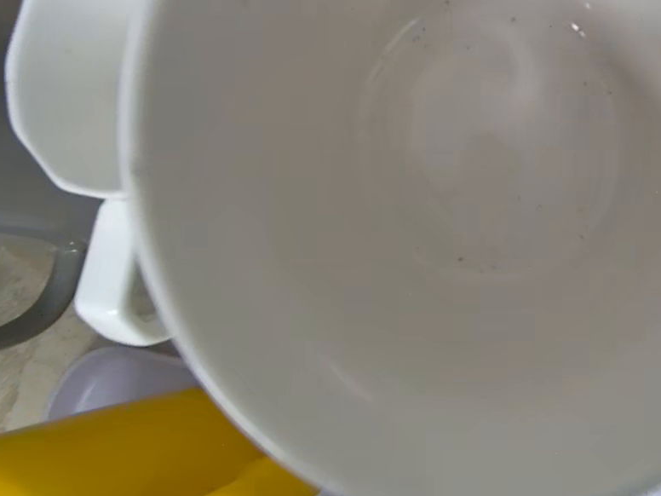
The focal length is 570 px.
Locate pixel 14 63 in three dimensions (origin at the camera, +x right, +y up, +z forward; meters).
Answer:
(-0.085, 0.051, 0.187)

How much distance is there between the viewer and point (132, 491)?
0.207m

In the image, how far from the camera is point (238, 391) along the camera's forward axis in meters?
0.074

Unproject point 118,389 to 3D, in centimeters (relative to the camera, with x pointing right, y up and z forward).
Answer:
(-8.8, -5.5, 31.0)

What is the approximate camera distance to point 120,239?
0.178 meters

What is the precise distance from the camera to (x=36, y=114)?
0.187 meters

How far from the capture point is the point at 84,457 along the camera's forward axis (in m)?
0.210

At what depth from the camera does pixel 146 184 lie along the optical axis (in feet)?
0.244

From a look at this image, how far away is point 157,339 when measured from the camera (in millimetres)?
190

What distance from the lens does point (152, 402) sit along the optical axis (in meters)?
0.252

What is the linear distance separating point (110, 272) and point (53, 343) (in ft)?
0.577

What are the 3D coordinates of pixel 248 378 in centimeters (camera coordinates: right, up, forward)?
(-0.8, -1.3, 7.6)

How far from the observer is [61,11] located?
0.191 metres
